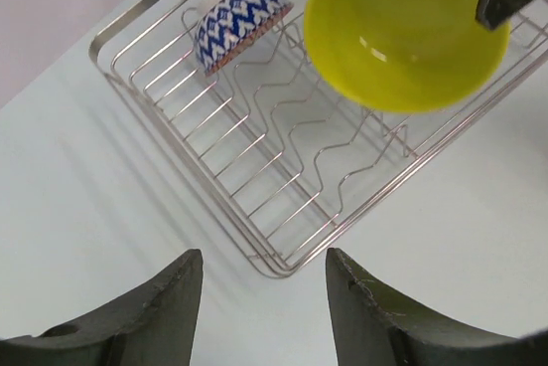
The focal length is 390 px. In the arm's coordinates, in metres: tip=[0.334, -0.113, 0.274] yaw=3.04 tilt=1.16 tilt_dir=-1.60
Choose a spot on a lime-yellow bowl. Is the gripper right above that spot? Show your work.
Lime-yellow bowl: pixel (395, 38)
Going straight down, the gripper lands at: (307, 288)
Gap right in the image ≈ 0.077 m
Gap up in the image ≈ 0.150 m
Image right, in the arm's axes = (cos(yaw), sin(yaw)) = (cos(3.04), sin(3.04)) = (-0.995, 0.101)
Image up, in the arm's axes = (-sin(yaw), cos(yaw)) = (-0.101, -0.995)
Move = gap right · image right + gap up · image up = 0.077 · (-0.995, 0.101) + 0.150 · (-0.101, -0.995) = (-0.092, -0.141) m
Target = tip + move = (0.334, -0.113) + (-0.092, -0.141) = (0.242, -0.254) m
Length of the move = √((-0.092)² + (-0.141)²) = 0.168 m
Lined up (within 0.02 m)? 0.168 ≥ 0.02, so no
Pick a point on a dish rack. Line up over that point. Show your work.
Dish rack: pixel (289, 162)
Going straight down, the gripper lands at: (307, 288)
Gap right in the image ≈ -0.014 m
Gap up in the image ≈ 0.136 m
Image right, in the arm's axes = (cos(yaw), sin(yaw)) = (cos(3.04), sin(3.04)) = (-0.995, 0.101)
Image up, in the arm's axes = (-sin(yaw), cos(yaw)) = (-0.101, -0.995)
Move = gap right · image right + gap up · image up = -0.014 · (-0.995, 0.101) + 0.136 · (-0.101, -0.995) = (0.000, -0.137) m
Target = tip + move = (0.334, -0.113) + (0.000, -0.137) = (0.334, -0.250) m
Length of the move = √(0.000² + (-0.137)²) = 0.137 m
Lined up to begin with (within 0.02 m)? 0.137 ≥ 0.02, so no
